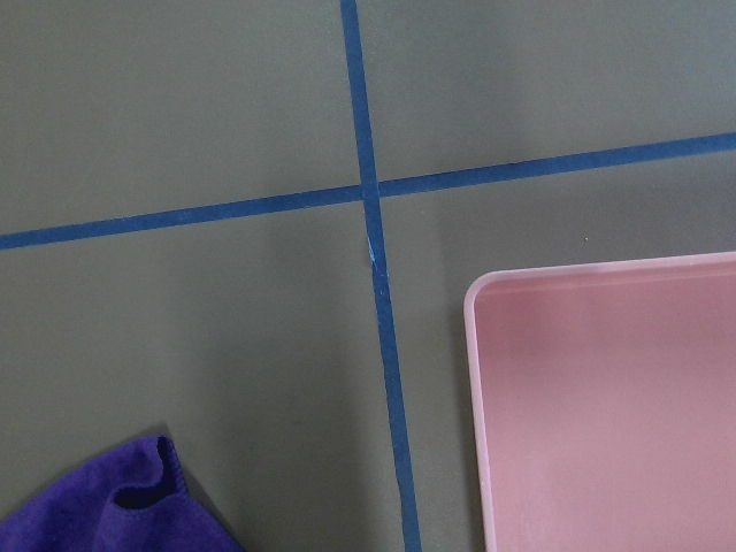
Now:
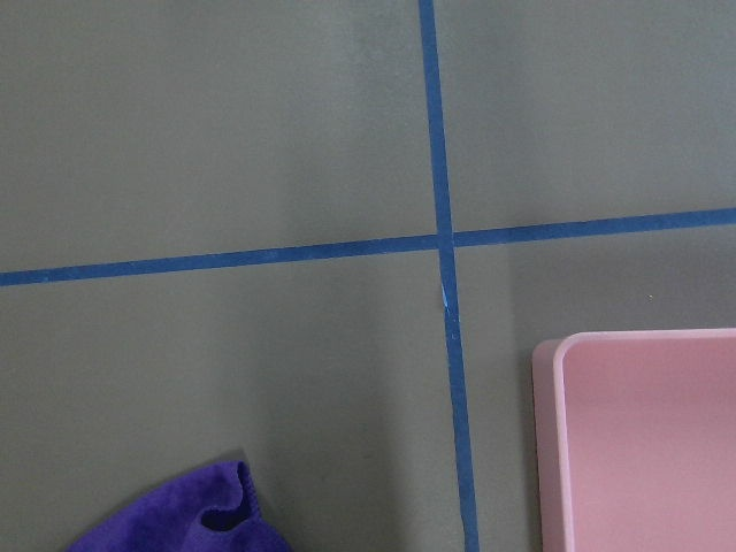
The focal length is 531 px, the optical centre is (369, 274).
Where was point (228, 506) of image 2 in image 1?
[147, 483]
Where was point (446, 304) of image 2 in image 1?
[373, 258]
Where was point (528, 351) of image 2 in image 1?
[460, 302]
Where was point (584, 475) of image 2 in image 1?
[522, 430]
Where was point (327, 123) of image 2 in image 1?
[238, 70]
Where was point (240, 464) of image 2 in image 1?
[162, 438]
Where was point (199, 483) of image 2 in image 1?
[119, 461]
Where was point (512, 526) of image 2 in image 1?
[450, 487]
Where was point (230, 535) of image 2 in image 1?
[148, 512]
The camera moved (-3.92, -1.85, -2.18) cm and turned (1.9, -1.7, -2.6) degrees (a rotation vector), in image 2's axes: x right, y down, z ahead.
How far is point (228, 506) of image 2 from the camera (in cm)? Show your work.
Same point in image 1: (147, 483)
Lens distortion: small
Corrected for the turn = (147, 483) rotated by (-1.9, 1.7, 2.6) degrees = (153, 491)
Shift in x = 153 - 228 = -75 px
Pixels from centre = 153 - 369 = -216 px
Depth = (focal length × move right - pixels from centre × move ahead) / shift = (531 × (-3.92) - (-216) × (-2.18)) / (-75) = (-2081.52 - 470.88) / (-75) = -2552.4 / (-75) = 34.0 cm
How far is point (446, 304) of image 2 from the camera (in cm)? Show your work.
Same point in image 1: (373, 258)
Lens distortion: small
Corrected for the turn = (373, 258) rotated by (-1.9, 1.7, 2.6) degrees = (389, 276)
Shift in x = 389 - 446 = -57 px
Pixels from centre = 389 - 369 = 20 px
Depth = (focal length × move right - pixels from centre × move ahead) / shift = (531 × (-3.92) - 20 × (-2.18)) / (-57) = (-2081.52 - (-43.6)) / (-57) = -2037.92 / (-57) = 35.8 cm
